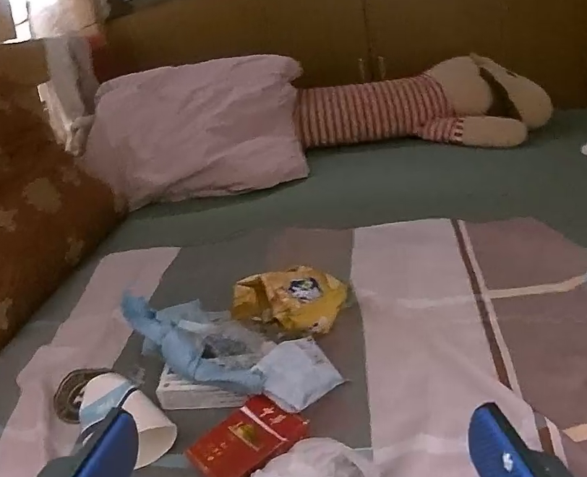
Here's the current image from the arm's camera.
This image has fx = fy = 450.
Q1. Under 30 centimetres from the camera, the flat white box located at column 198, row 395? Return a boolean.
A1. false

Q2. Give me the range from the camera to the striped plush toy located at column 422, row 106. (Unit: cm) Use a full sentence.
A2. Looking through the camera, the striped plush toy located at column 422, row 106 is about 103.6 centimetres away.

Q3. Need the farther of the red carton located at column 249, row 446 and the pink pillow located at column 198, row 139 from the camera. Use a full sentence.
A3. In this photo, of the red carton located at column 249, row 446 and the pink pillow located at column 198, row 139, the more distant one is the pink pillow.

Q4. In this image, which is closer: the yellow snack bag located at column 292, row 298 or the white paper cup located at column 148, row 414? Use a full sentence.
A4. Of the two, the yellow snack bag located at column 292, row 298 and the white paper cup located at column 148, row 414, the one nearest the camera is the white paper cup.

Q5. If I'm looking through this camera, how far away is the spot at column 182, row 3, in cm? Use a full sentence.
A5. The estimated depth of the spot at column 182, row 3 from the camera is 127.5 centimetres.

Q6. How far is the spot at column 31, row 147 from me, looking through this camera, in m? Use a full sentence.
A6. The spot at column 31, row 147 appears at a camera distance of 0.702 metres.

